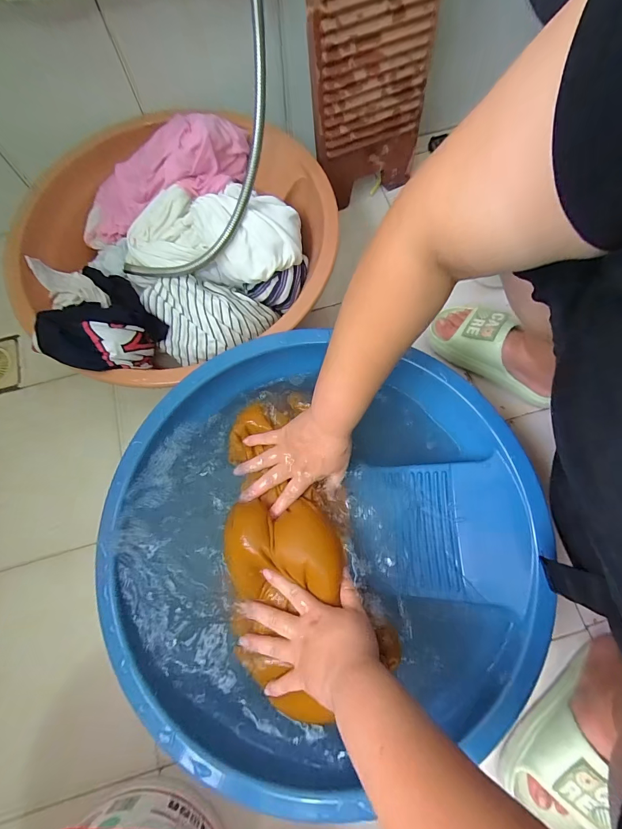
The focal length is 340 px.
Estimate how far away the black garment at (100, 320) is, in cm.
48.3
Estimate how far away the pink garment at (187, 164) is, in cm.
55.7
